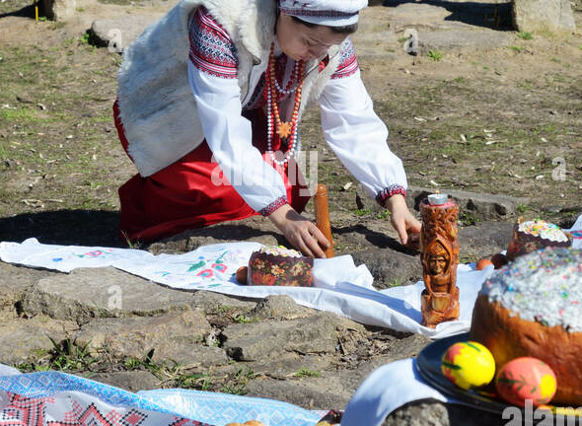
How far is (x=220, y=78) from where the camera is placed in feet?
15.9

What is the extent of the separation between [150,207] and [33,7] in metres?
6.28

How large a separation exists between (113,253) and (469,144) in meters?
3.47

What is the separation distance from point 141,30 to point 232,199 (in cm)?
512

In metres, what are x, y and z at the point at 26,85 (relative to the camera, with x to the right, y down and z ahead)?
(-2.14, -1.03, 9.48)

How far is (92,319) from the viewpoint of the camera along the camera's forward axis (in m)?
4.70

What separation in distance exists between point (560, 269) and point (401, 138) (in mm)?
6032

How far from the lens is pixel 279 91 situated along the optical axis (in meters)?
5.26

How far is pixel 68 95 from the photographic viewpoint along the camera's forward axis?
9270 millimetres

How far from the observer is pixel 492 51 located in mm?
10399

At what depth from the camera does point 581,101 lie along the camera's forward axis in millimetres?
9283

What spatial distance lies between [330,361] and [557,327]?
2.29 m

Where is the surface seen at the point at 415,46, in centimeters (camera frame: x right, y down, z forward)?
(109, -146, 1036)

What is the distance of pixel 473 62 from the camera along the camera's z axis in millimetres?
10206

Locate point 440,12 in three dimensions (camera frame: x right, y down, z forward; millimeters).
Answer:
(1463, -1967, 11581)

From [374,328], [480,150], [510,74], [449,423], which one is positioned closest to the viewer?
[449,423]

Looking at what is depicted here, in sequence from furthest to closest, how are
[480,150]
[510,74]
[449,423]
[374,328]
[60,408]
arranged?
[510,74] > [480,150] > [374,328] > [60,408] > [449,423]

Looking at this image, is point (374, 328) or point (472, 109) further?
point (472, 109)

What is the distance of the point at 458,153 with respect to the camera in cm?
784

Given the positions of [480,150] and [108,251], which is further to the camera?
[480,150]

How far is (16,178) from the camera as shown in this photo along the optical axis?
23.9ft

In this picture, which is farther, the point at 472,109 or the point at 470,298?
the point at 472,109

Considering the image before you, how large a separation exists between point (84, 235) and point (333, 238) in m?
1.37
